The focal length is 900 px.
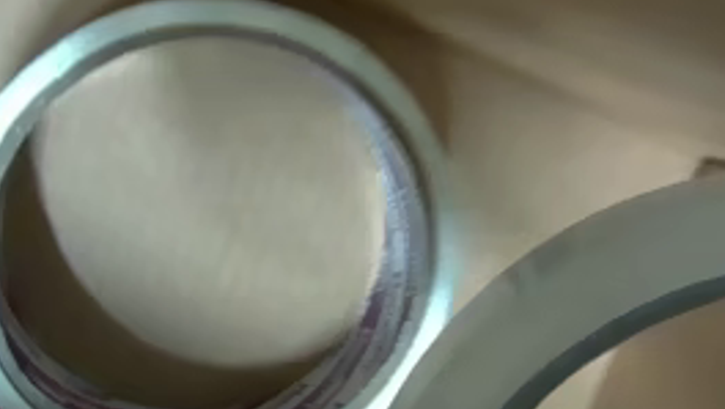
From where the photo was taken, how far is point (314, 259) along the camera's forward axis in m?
0.187

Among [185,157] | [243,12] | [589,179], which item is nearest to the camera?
[243,12]

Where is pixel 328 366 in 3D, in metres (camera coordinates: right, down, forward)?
(-0.007, 0.035, 0.191)

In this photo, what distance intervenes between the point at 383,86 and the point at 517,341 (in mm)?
83

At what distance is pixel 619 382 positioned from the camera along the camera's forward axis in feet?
0.674

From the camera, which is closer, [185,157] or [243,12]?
[243,12]

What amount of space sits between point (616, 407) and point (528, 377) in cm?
13.3

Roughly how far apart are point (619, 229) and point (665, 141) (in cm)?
12.8

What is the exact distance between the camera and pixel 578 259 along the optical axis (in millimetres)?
83

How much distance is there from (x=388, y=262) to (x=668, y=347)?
0.213 feet

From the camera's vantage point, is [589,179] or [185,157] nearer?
[185,157]

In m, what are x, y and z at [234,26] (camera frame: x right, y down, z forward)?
(-0.021, -0.029, 0.151)

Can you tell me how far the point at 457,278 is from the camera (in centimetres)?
19.8

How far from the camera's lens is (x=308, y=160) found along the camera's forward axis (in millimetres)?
183

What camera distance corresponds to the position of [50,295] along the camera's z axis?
0.173 m

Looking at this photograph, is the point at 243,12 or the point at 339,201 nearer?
the point at 243,12

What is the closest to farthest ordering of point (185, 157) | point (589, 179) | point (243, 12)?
point (243, 12) → point (185, 157) → point (589, 179)

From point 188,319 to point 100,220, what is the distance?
0.087 feet

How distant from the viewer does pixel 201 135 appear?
0.576ft

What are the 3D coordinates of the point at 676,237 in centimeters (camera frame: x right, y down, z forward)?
(2.9, 0.3, 8.1)

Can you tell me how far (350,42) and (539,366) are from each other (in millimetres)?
87

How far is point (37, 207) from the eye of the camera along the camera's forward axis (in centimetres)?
16.9

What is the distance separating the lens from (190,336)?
18.2 cm
